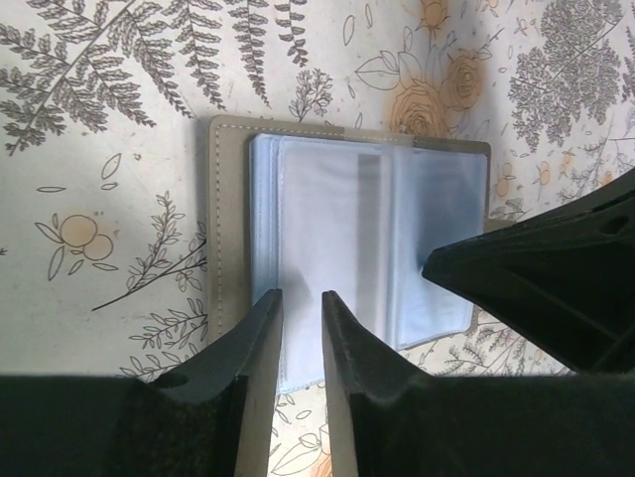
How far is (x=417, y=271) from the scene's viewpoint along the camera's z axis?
20.7cm

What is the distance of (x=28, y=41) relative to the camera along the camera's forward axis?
114 mm

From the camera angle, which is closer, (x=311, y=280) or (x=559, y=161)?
(x=311, y=280)

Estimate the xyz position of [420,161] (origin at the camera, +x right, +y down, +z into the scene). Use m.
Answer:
(0.047, -0.036, 0.199)

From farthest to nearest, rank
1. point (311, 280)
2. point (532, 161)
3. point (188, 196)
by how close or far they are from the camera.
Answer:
point (532, 161)
point (311, 280)
point (188, 196)

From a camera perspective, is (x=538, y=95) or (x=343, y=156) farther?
(x=538, y=95)

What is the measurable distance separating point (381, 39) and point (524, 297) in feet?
0.417

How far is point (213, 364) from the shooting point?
0.268ft

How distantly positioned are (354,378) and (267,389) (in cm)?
4.3

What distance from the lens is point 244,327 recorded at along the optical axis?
0.105 meters

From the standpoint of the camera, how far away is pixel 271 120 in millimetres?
159

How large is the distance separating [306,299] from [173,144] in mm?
75

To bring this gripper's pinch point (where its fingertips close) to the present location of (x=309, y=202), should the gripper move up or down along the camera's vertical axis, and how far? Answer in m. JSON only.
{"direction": "up", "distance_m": 0.034}

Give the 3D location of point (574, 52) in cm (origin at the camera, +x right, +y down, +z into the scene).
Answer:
(16.8, -12.2, 28.1)

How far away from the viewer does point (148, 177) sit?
0.448ft

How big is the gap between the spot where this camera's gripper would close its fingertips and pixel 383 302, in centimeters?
5.8

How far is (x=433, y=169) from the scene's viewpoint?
205mm

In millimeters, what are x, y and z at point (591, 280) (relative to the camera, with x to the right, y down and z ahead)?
(106, 16, 165)

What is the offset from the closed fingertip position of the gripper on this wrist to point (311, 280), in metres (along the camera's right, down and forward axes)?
(0.003, -0.004, 0.019)

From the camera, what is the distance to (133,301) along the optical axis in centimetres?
13.8

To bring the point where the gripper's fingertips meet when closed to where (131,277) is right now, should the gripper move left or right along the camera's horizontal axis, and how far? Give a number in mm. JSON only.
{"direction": "left", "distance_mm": 55}

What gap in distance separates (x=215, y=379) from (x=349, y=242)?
0.112 metres

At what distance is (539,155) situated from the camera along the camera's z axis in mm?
271

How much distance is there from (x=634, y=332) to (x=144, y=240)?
17.5 centimetres

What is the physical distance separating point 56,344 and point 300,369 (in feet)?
0.285

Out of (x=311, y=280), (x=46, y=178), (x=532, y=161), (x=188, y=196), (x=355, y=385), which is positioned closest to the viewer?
(x=355, y=385)

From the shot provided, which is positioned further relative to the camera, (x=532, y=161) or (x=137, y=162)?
(x=532, y=161)
